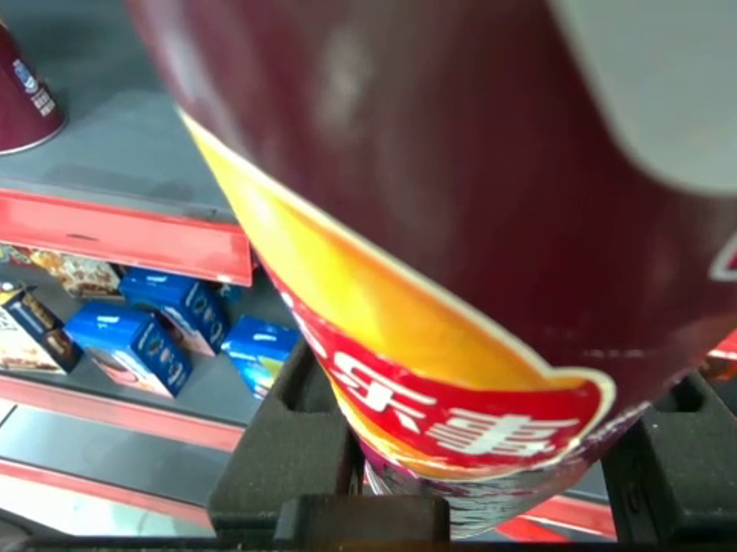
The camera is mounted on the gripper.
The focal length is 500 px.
Q: Is it the dark blue cracker box seen at 120,335 or the can seen at 6,115 that's farther from the camera?
A: The dark blue cracker box
Q: What's the straight distance from the dark blue cracker box seen at 120,335 over to the can seen at 6,115 (centimetres)? A rough figure will do. Say it as you would aloud.
A: Thirty-two centimetres
Q: how long is the dark blue cracker box seen at 120,335 actually, not in the image
(in centimetres) A rough figure will do. Say it as you would aloud.
A: Sixteen centimetres
